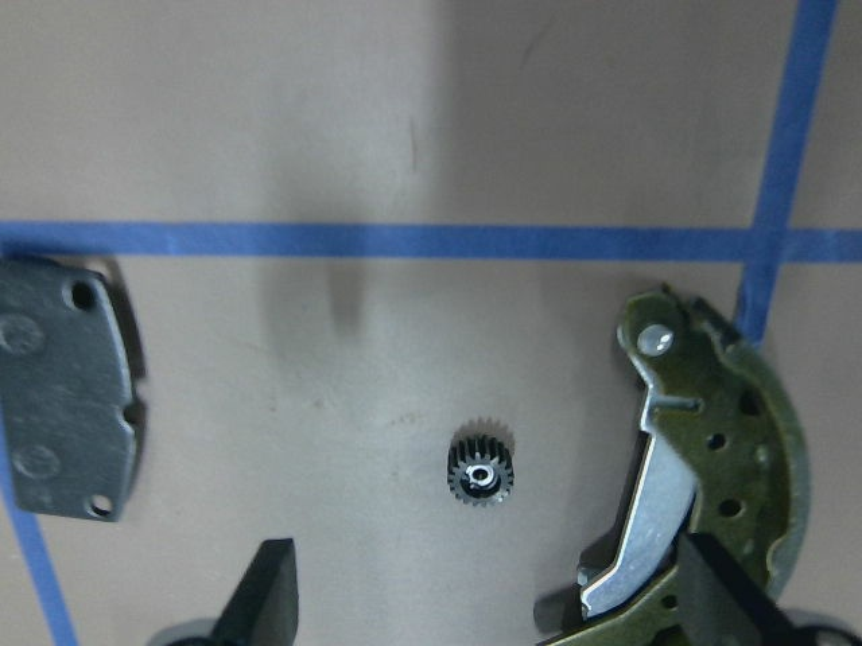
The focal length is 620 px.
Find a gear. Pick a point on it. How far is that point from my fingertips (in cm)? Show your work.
Where the fingertips would meet: at (483, 549), depth ≈ 16.0 cm
Gear: at (480, 470), depth ≈ 20.5 cm
Forward = object depth - fingertip depth = 20.5 - 16.0 = 4.5 cm
Right of the fingertips ≈ 0.3 cm
Down from the fingertips ≈ -1.0 cm
Distance = sqrt(forward^2 + right^2 + down^2) = sqrt(4.5^2 + 0.3^2 + (-1.0)^2) = 4.6 cm
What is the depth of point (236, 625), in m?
0.110
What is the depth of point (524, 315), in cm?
18.9
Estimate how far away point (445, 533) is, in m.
0.223
